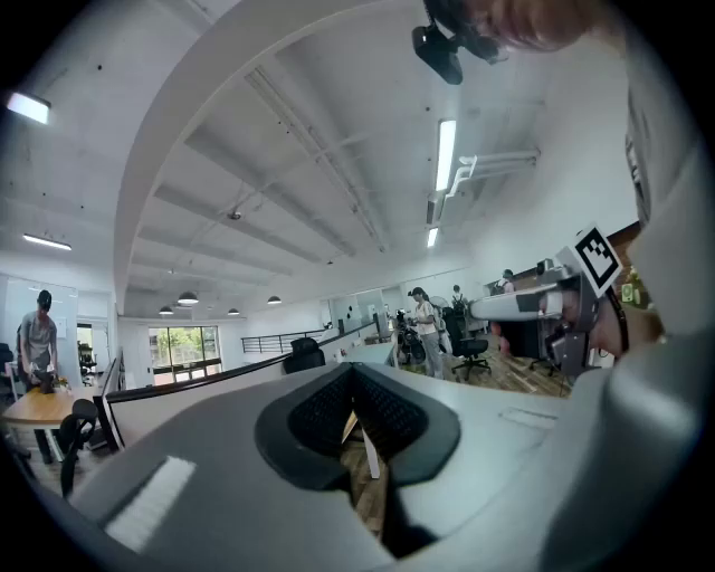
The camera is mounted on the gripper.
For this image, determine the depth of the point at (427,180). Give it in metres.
About 2.84 m
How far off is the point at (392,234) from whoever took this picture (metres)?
About 5.09 m
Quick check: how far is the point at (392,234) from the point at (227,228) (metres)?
About 4.60 m
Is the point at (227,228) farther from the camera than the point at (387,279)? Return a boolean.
False
